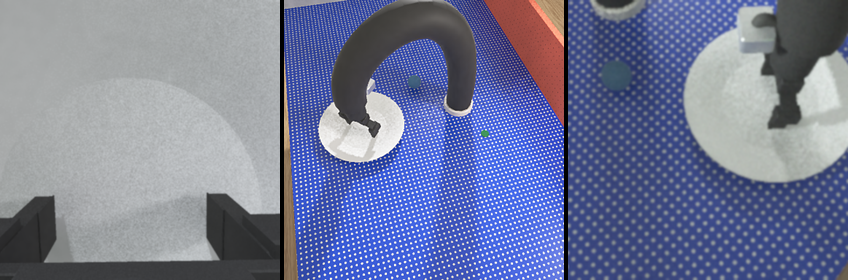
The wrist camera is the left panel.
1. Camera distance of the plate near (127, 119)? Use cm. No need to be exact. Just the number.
15
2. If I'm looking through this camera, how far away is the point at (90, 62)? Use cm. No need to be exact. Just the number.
14
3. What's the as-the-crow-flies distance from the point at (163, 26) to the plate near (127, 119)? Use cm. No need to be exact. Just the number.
5
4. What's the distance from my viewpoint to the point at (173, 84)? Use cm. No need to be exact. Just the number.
15
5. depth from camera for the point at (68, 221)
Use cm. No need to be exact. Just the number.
15
